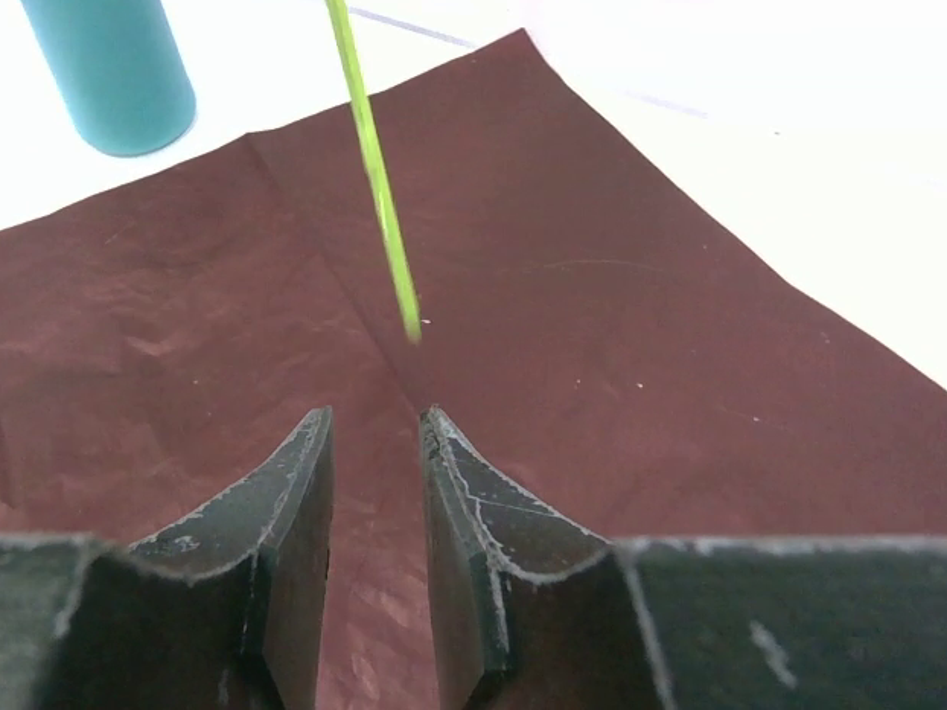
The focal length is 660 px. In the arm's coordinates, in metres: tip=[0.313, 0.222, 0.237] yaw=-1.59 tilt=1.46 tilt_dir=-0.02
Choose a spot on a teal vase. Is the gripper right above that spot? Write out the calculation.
Teal vase: pixel (101, 23)
Where the gripper would land: (391, 616)
Gap right in the image ≈ -0.184 m
Gap up in the image ≈ 0.344 m
Image right, in the arm's axes = (cos(yaw), sin(yaw)) = (cos(-1.59), sin(-1.59)) = (-0.019, -1.000)
Image up, in the arm's axes = (-sin(yaw), cos(yaw)) = (1.000, -0.019)
Move = gap right × image right + gap up × image up = -0.184 × (-0.019, -1.000) + 0.344 × (1.000, -0.019) = (0.347, 0.177) m
Target = tip + move = (0.313, 0.222) + (0.347, 0.177) = (0.660, 0.399) m
Length of the move = √(0.347² + 0.177²) = 0.390 m
Lined up (within 0.02 m)? 0.390 ≥ 0.02, so no
